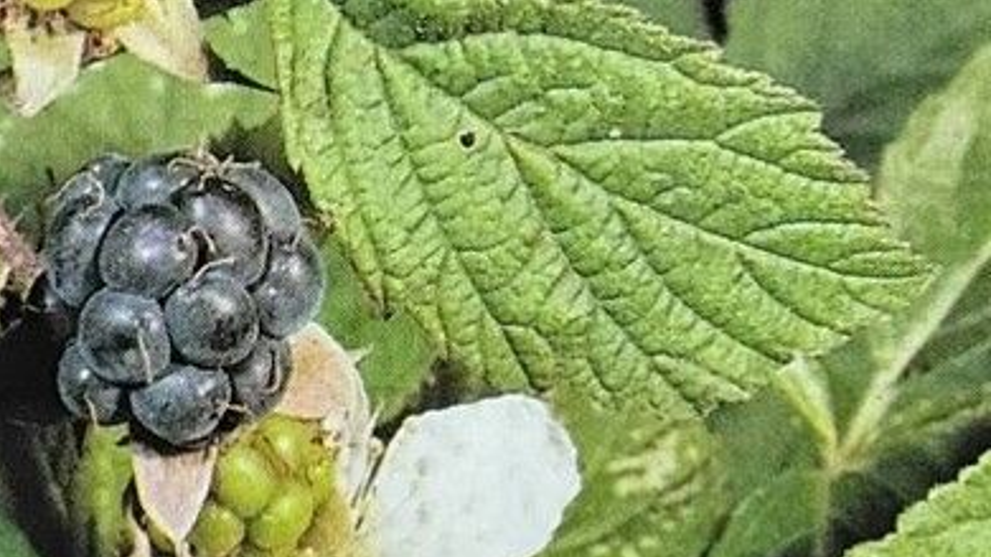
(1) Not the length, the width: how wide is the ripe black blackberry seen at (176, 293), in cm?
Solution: 1.5 cm.
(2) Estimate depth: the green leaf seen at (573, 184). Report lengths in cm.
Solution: 25.3 cm.
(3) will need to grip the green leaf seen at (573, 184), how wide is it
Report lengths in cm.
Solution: 2.2 cm.
